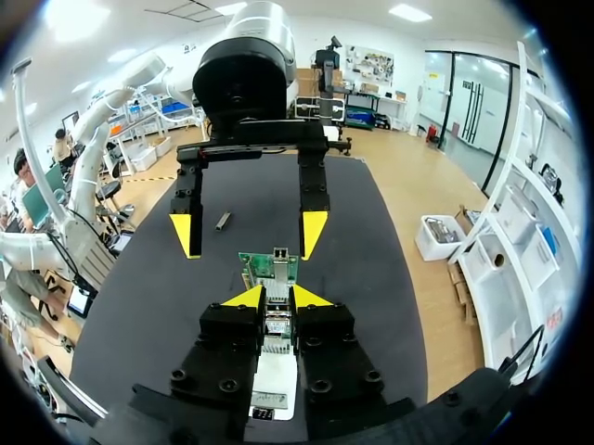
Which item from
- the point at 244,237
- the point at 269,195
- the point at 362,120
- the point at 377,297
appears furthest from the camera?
the point at 362,120

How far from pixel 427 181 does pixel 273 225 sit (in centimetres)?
245.1

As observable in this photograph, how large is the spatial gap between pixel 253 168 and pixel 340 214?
1.115ft

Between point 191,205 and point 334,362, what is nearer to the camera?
point 334,362

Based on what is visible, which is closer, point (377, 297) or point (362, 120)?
point (377, 297)

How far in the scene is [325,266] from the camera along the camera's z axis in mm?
359

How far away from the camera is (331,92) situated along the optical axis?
200.5 centimetres

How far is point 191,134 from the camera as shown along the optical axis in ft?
11.15

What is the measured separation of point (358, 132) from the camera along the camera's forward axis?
3241mm

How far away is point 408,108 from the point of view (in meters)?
3.28

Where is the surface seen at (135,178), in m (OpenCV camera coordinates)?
(-2.279, -0.593, 2.293)

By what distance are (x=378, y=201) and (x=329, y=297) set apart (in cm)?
31.3

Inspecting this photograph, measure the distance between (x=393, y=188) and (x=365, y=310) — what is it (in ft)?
6.38

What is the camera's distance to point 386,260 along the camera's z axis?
13.97 inches

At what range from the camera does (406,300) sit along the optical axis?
0.28m

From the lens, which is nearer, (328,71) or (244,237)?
(244,237)

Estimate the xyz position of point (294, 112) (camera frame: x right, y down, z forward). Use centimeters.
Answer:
(14.9, -193.2, 325.0)

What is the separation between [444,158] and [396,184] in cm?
194.0

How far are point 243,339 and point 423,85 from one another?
5066mm

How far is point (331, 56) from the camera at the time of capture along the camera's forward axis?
1668 millimetres

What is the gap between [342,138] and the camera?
2934 mm

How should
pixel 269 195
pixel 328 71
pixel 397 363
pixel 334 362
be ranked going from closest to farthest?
pixel 334 362 < pixel 397 363 < pixel 269 195 < pixel 328 71

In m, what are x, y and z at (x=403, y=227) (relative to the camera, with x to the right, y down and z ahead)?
(0.991, 0.086, 1.462)
